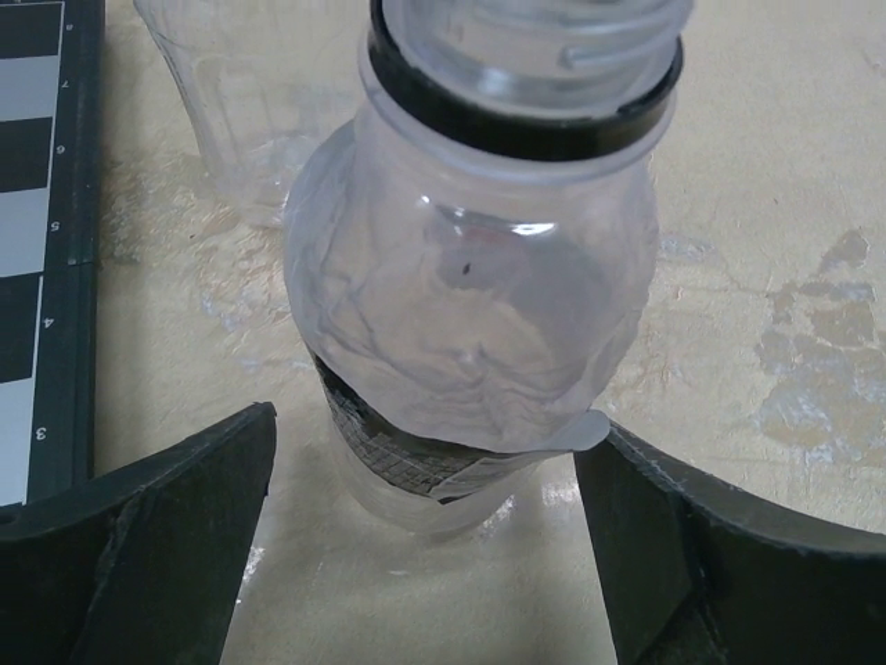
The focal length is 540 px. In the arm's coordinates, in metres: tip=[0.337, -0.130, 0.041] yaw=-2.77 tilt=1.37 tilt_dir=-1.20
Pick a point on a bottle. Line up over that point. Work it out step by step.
Bottle: at (472, 225)
Going straight down, the gripper lands at: (420, 458)
Offset right in the image ≈ 0.004 m
Offset up in the image ≈ -0.014 m, ignoring height (the point only appears above the landing spot because of the viewpoint)
Image right, in the arm's axes = (cos(yaw), sin(yaw)) = (cos(-2.77), sin(-2.77)) = (-0.932, -0.363)
Image up, in the arm's axes = (-sin(yaw), cos(yaw)) = (0.363, -0.932)
Move = offset right * image right + offset up * image up = 0.004 * (-0.932, -0.363) + (-0.014) * (0.363, -0.932) = (-0.009, 0.012) m
New position = tip + move = (0.337, -0.130) + (-0.009, 0.012) = (0.328, -0.118) m
Distance to move = sqrt((-0.009)^2 + 0.012^2) = 0.015 m
Lined up before moving (within 0.02 m)? 0.015 < 0.02, so yes
